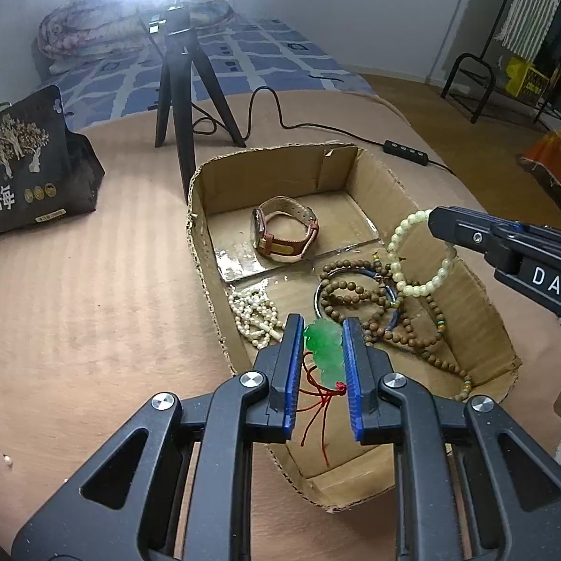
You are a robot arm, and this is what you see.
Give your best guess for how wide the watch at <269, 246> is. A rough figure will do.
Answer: 5 centimeters
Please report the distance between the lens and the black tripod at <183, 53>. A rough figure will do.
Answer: 20 centimeters
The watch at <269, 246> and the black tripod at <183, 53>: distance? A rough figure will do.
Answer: 20 centimeters
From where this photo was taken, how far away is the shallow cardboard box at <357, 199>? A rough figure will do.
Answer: 30 centimeters
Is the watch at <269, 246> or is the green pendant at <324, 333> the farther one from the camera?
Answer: the watch
